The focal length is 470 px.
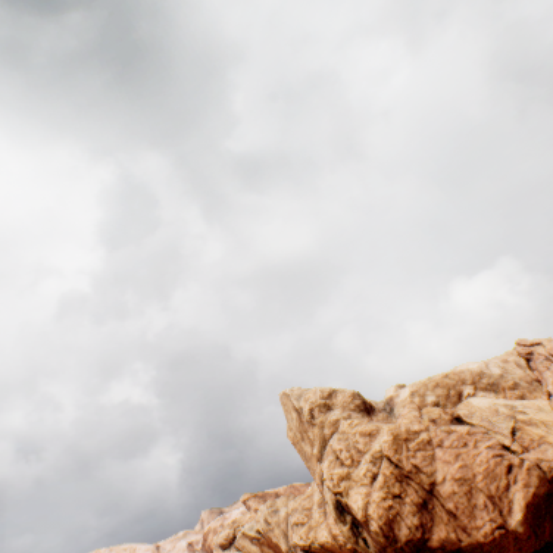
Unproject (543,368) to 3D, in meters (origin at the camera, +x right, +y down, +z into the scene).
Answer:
(35.88, 11.83, 71.92)

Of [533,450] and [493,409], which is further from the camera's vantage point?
[493,409]

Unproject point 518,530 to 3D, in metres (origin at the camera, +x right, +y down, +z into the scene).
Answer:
(22.94, 24.03, 53.06)

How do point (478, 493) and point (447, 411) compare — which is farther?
point (447, 411)

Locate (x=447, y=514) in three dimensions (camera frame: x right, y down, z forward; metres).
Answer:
(16.89, 23.60, 54.48)

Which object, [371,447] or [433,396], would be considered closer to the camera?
[371,447]

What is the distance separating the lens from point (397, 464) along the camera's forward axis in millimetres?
56509

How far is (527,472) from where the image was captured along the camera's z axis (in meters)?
55.2

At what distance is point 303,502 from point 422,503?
100 ft

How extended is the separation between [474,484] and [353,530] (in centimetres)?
1476

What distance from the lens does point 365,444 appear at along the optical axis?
61033 mm

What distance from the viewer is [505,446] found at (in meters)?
59.0

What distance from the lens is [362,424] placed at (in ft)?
209

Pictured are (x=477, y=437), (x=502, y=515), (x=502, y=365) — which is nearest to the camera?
(x=502, y=515)

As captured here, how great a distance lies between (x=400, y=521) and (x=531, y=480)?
13.8m

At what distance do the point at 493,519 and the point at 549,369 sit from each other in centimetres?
2464

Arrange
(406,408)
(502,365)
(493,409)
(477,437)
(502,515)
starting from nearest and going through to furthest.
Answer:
(502,515), (477,437), (493,409), (406,408), (502,365)

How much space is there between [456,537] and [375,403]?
79.5ft

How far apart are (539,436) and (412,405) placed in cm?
1462

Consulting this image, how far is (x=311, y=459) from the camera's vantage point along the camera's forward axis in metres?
74.7

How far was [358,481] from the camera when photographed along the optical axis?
5839 centimetres

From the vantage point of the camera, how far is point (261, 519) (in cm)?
8593

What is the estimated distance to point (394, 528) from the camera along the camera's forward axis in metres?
54.7
